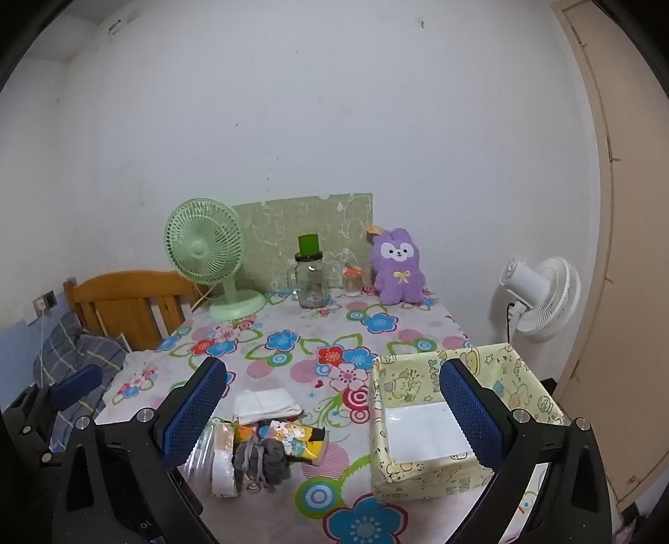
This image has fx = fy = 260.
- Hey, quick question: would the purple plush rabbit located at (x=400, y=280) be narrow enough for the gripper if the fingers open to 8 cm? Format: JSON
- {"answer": false}
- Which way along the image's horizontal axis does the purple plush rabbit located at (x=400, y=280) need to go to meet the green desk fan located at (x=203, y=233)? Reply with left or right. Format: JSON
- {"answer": "left"}
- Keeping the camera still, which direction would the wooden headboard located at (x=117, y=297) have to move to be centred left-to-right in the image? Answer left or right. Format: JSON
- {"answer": "right"}
